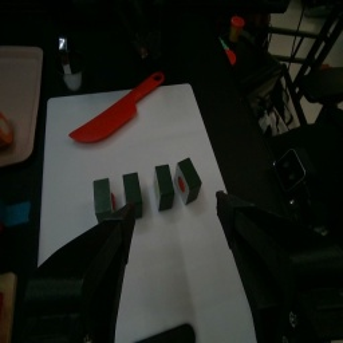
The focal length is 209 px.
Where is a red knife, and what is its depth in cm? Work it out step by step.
Location: (119, 110)
Opposite edges: (78, 142), (164, 81)
Size in pixels = √((164 - 78)² + (142 - 81)²) = 105 px
Actual size ≈ 19.7 cm
Distance from the camera = focal length × actual size / size in pixels = 209 × 19.7 / 105 = 39.2 cm
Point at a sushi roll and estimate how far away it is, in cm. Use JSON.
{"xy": [133, 191], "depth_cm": 27.5}
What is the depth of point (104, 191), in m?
0.266
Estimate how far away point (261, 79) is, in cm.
78.9
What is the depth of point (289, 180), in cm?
33.4
